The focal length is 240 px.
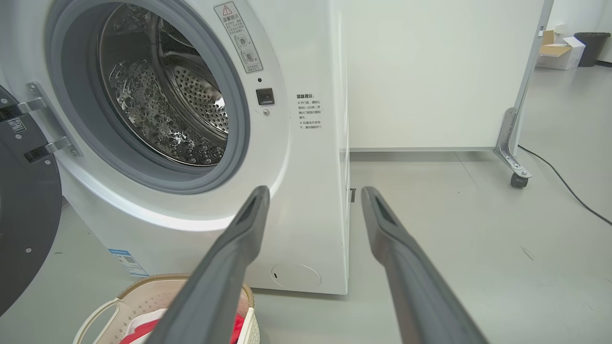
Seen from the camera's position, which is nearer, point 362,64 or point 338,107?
point 338,107

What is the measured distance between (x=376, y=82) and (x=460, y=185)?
18.41 inches

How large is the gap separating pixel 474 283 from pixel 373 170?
1.823 feet

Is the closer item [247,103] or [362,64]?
[247,103]

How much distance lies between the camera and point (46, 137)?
37.0cm

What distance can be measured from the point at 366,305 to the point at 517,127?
2.746 ft

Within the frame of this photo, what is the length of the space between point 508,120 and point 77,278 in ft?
4.868

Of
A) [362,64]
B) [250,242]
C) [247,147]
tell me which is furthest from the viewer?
[362,64]

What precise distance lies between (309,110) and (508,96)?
0.857 m

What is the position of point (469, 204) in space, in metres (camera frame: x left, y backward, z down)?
(-0.516, -0.727, 0.039)

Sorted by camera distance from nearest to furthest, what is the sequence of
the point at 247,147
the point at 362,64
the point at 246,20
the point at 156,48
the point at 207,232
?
1. the point at 246,20
2. the point at 247,147
3. the point at 207,232
4. the point at 156,48
5. the point at 362,64

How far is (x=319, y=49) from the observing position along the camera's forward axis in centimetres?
24.7

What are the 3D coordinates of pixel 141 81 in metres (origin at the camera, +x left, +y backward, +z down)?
(0.422, -0.588, -0.284)

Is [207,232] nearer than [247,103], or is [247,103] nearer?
[247,103]

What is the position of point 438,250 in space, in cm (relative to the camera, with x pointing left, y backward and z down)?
(-34.3, -60.1, 15.1)

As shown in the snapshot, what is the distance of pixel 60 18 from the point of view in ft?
0.924

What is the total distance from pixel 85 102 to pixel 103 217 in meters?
0.229

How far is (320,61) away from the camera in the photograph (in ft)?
0.829

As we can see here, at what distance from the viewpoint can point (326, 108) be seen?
0.280 m

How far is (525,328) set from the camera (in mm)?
420

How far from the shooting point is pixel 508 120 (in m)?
0.795

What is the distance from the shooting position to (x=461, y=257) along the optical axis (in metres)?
0.575

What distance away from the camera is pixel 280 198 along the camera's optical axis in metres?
0.369
